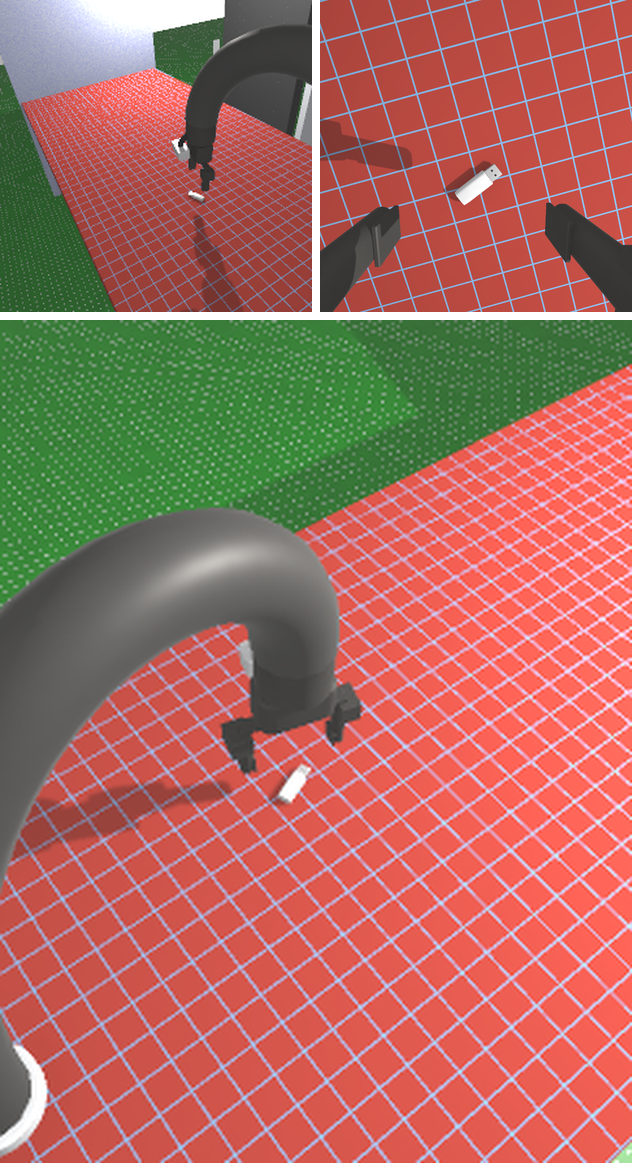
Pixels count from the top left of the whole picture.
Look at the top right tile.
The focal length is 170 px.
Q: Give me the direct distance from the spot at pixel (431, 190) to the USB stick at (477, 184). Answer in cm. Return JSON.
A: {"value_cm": 4.5}
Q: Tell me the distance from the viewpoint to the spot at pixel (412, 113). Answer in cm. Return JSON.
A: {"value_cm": 15.2}
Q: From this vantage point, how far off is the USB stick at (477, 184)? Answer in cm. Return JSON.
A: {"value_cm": 15.0}
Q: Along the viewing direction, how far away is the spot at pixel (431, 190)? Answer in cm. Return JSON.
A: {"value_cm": 15.8}
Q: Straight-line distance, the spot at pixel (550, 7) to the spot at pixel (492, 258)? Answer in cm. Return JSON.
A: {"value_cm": 24.0}
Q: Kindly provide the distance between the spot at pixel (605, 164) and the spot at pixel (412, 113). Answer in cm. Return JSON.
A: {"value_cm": 19.0}
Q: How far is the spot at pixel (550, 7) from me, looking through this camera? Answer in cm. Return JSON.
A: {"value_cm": 14.8}
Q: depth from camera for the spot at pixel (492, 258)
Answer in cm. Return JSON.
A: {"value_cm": 16.6}
